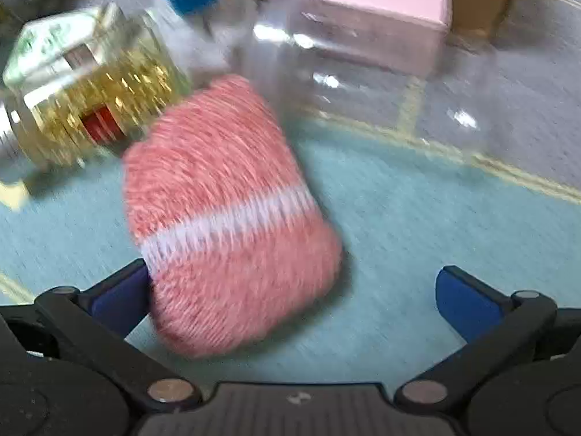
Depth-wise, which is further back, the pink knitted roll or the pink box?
the pink box
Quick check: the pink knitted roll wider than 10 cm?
no
